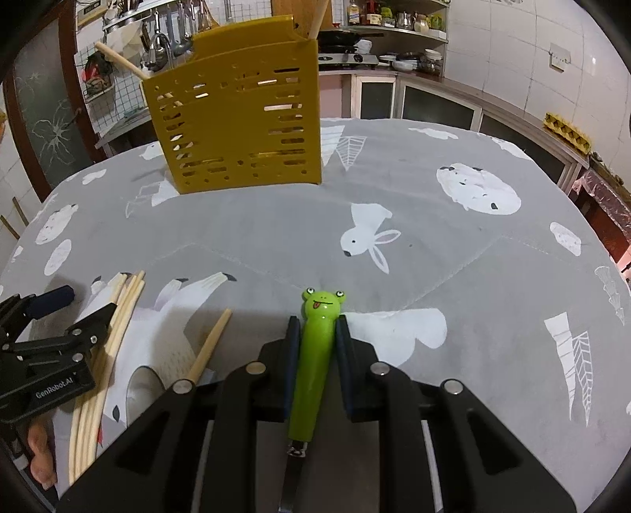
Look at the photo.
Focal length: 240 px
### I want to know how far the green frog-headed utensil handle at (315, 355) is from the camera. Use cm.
Approx. 10.1 centimeters.

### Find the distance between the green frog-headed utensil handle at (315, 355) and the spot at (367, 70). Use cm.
Approx. 135.7 centimeters.

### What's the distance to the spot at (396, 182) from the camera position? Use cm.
Approx. 21.0 centimeters.

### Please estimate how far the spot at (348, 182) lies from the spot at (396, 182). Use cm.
Approx. 4.5 centimeters.

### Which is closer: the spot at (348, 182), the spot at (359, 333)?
The spot at (359, 333).

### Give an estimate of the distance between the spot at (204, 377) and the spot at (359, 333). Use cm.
Approx. 8.6 centimeters.

